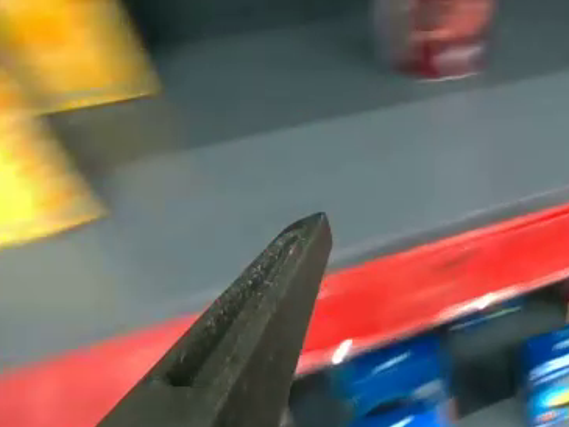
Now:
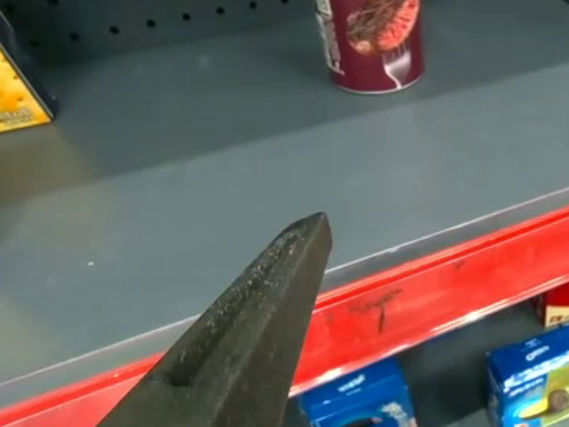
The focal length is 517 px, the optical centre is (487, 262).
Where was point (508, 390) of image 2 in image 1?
[538, 377]
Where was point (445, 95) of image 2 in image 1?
[500, 85]
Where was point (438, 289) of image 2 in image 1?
[499, 259]
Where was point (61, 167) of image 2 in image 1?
[151, 139]
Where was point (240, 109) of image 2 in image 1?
[310, 92]
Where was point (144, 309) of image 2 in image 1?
[235, 264]
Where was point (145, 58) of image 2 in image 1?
[219, 44]
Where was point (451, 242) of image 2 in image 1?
[512, 216]
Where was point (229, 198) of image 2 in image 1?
[305, 171]
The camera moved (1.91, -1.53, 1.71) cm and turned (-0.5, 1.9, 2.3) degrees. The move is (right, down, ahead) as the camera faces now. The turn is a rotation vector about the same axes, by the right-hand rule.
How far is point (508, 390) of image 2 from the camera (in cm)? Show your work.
Match in image 1: (538, 377)
Lens distortion: small
Without the rotation = (538, 377) rotated by (0.5, -1.9, -2.3) degrees = (525, 370)
Disparity in y = 370 - 390 = -20 px
Pixels from centre = 370 - 262 = 108 px
Depth = (focal length * move down - pixels from centre * move ahead) / disparity = (517 * (-1.53) - 108 * 1.71) / (-20) = (-791.01 - 184.68) / (-20) = -975.69 / (-20) = 48.8 cm
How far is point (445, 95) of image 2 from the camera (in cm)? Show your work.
Match in image 1: (500, 85)
Lens distortion: small
Without the rotation = (500, 85) rotated by (0.5, -1.9, -2.3) degrees = (476, 80)
Disparity in x = 476 - 445 = 31 px
Pixels from centre = 476 - 487 = -11 px
Depth = (focal length * move right - pixels from centre * move ahead) / disparity = (517 * 1.91 - (-11) * 1.71) / 31 = (987.47 - (-18.81)) / 31 = 1006.28 / 31 = 32.5 cm
